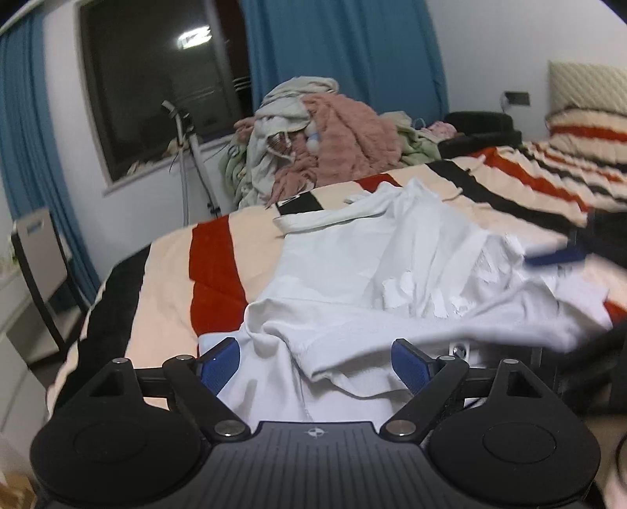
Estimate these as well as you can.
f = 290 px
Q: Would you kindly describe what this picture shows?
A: A black gripper with two arms reaches over a bed where a white garment lies on striped bedding, with a heap of fabrics, a dark window and curtains behind it.
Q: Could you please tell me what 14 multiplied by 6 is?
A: 14 multiplied by 6 is 84.
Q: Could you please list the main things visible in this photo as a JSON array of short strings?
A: ["robot gripper", "white garment", "striped bedding", "bed", "pile of clothes or fabric", "curtains", "window", "chair", "headboard"]
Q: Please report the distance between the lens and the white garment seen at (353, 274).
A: 0.322 meters
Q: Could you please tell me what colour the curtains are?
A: The curtains are blue.
